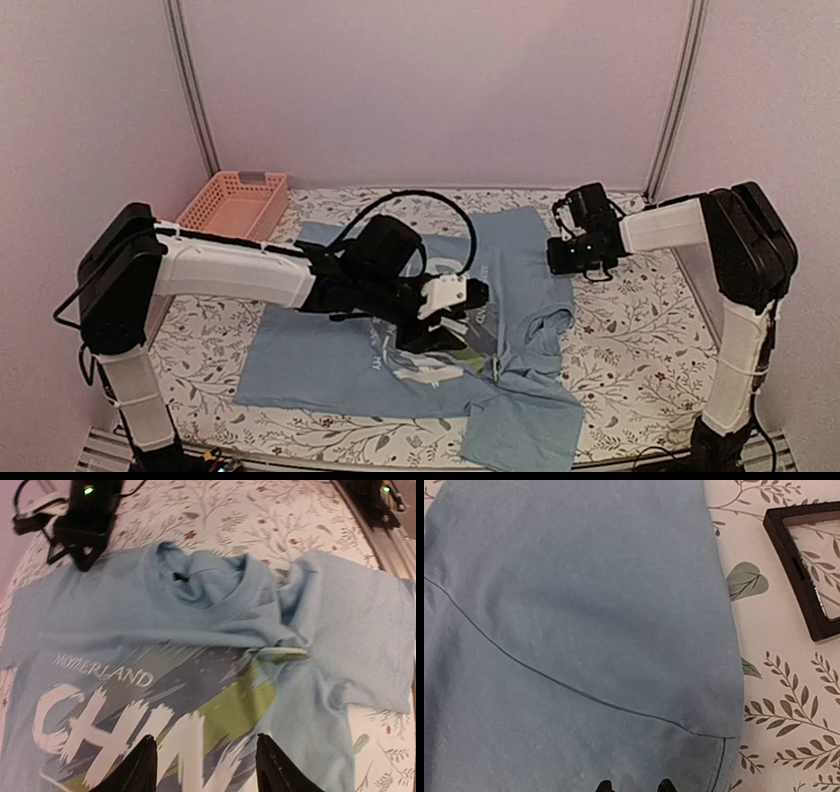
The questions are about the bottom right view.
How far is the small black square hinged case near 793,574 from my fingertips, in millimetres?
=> 117 mm.
